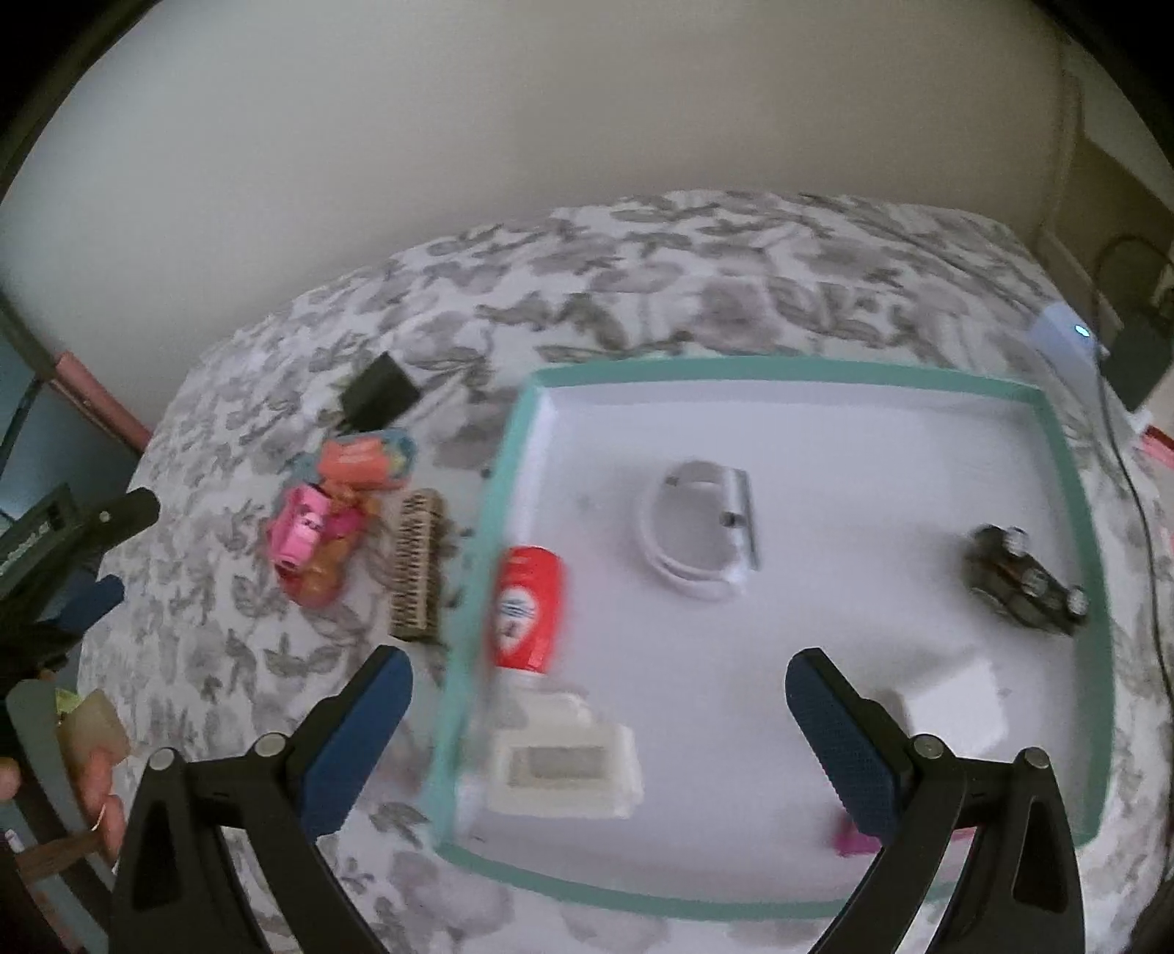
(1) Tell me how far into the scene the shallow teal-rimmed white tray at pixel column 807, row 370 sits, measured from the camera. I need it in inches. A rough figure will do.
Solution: 8 inches
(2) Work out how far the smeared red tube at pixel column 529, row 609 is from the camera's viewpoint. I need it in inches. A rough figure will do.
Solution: 7 inches
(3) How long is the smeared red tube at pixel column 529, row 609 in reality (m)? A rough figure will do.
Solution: 0.05 meters
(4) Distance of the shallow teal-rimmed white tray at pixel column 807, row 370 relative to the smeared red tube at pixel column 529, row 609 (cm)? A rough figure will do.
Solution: 17 centimeters
